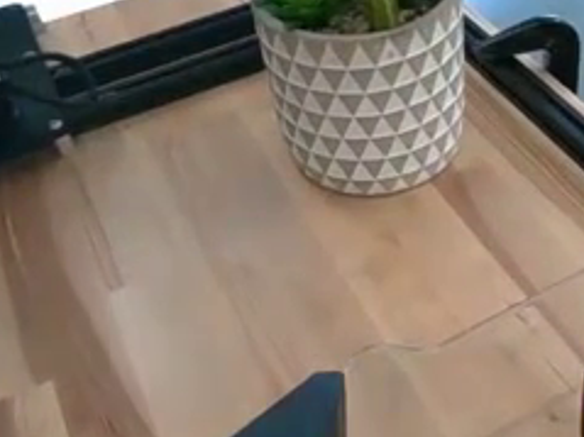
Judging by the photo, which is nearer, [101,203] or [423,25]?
[423,25]

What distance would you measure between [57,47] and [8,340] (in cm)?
33.4

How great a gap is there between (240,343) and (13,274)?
6.76 inches

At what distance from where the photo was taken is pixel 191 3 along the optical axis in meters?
0.777

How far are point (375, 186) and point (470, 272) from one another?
0.314 feet

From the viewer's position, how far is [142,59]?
701 millimetres

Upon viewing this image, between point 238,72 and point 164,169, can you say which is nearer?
point 164,169

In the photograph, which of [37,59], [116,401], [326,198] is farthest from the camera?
[37,59]

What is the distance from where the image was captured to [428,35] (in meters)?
0.480

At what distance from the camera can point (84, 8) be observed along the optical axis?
30.73 inches

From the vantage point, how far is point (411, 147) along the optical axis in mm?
531

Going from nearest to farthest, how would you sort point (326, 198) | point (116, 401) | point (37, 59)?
point (116, 401) < point (326, 198) < point (37, 59)

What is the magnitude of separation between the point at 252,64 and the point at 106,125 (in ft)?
0.424

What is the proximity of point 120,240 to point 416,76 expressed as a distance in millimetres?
228

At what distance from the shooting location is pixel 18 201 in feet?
1.985

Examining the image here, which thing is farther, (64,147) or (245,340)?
(64,147)

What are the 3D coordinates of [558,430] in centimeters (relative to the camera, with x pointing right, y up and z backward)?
(14.2, -11.3, -40.2)

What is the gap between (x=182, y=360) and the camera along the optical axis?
0.477m

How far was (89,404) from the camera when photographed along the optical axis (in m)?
0.464

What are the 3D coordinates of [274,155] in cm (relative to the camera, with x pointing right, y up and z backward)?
(-1.1, 4.7, -60.6)

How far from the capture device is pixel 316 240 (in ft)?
1.748

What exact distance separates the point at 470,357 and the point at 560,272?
88mm

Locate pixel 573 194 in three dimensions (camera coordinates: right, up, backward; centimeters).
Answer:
(19.4, 1.7, -52.9)
